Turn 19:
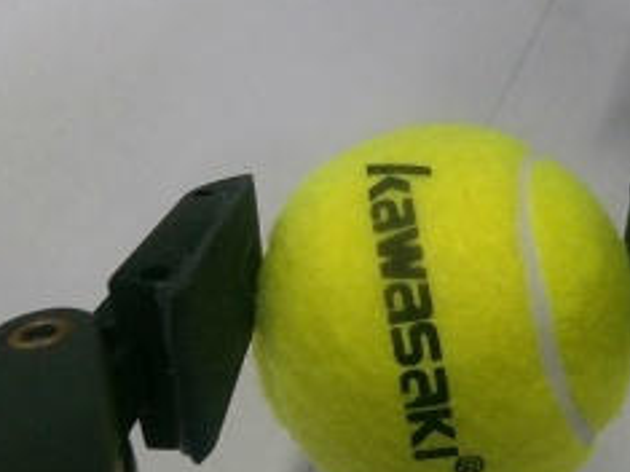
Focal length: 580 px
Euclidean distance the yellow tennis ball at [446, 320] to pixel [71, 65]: 198 mm
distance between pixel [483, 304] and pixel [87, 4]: 220 mm
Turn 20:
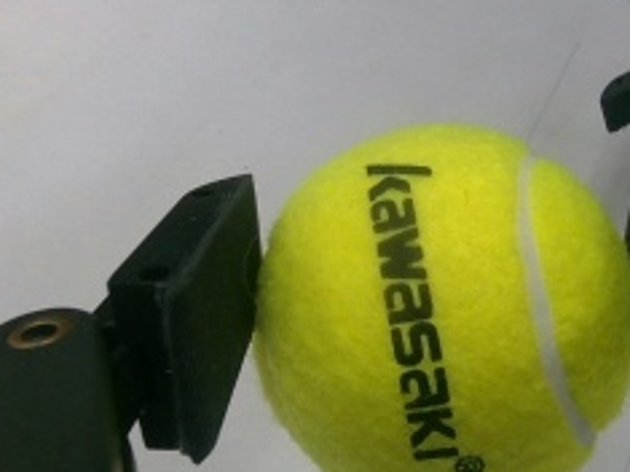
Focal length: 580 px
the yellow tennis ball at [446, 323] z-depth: 64 mm
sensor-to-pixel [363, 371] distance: 67 mm
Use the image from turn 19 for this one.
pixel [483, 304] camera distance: 63 mm
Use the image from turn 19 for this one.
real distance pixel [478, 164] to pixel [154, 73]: 175 mm
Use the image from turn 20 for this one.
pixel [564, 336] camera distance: 65 mm
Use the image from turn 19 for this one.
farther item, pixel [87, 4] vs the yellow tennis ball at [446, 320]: pixel [87, 4]
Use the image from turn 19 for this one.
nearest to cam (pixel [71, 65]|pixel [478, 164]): pixel [478, 164]
